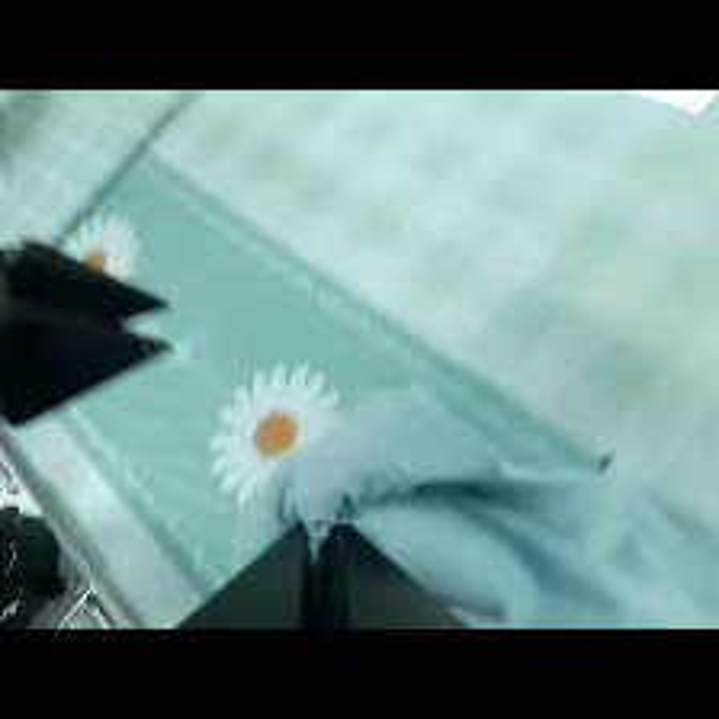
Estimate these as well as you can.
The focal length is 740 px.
Camera distance of the spot at x=149, y=473?
That's 0.628 meters.
Can you estimate how far the spot at x=508, y=438 is from the spot at x=72, y=242?
The distance is about 0.516 meters.
In the actual world, the spot at x=216, y=531 is how far from the spot at x=149, y=473?
Roughly 0.092 meters in a straight line.
Is distance camera to the spot at x=194, y=550 smaller than 0.25 meters?
no
